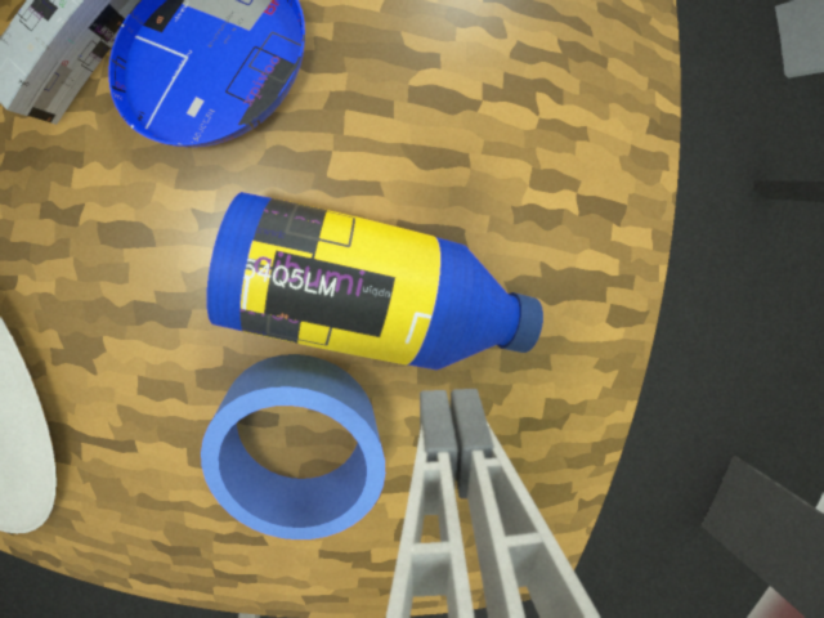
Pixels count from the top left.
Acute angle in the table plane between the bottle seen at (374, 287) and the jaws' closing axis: 16 degrees
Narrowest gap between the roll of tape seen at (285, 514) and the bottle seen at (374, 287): 0.017 m
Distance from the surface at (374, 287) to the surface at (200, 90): 0.148 m
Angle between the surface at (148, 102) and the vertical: 90 degrees
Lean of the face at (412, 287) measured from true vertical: 74 degrees
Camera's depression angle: 74 degrees
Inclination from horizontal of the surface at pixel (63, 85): 90 degrees
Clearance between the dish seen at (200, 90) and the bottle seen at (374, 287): 0.033 m
